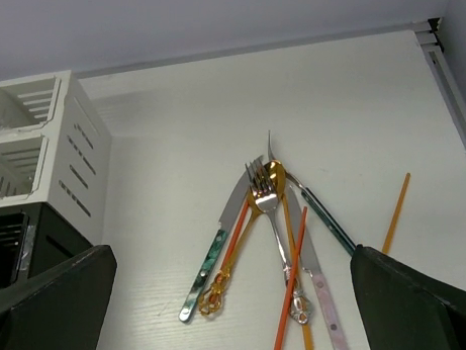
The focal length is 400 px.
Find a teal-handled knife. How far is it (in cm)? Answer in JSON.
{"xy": [229, 214], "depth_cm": 49.0}
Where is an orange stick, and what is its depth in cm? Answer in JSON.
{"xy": [301, 228], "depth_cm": 46.3}
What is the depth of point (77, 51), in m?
0.663
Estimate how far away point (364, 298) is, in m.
0.133
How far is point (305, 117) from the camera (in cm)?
55.0
